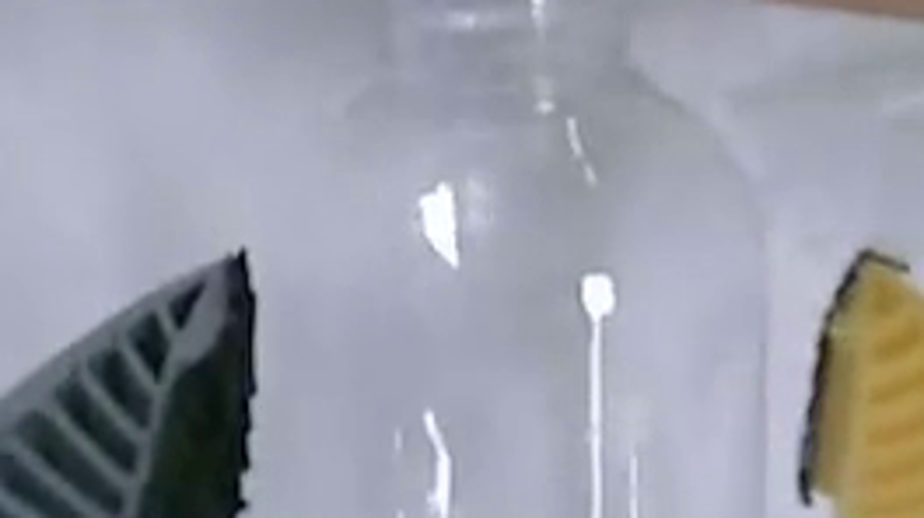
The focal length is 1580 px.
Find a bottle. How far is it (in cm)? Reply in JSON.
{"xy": [537, 386], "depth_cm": 15.2}
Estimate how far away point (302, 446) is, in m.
0.162
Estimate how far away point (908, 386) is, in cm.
11.1
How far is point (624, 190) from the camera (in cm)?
15.2
